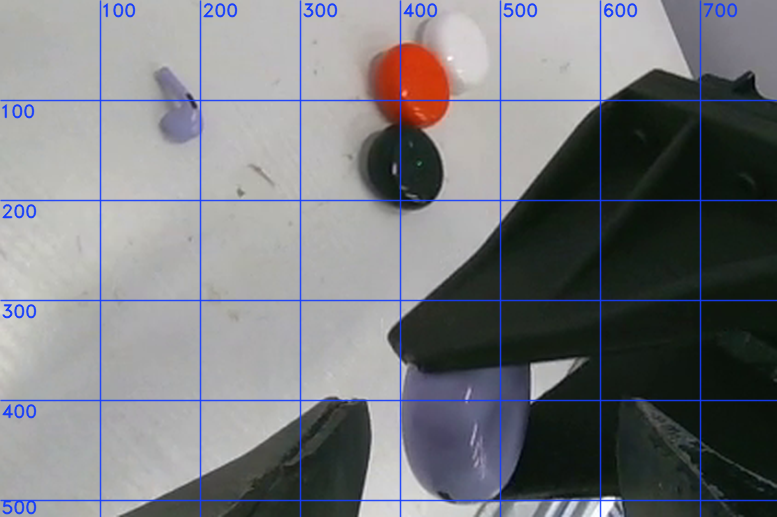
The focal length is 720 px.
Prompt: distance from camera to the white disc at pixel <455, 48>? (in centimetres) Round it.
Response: 44 centimetres

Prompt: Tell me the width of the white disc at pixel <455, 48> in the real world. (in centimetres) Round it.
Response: 5 centimetres

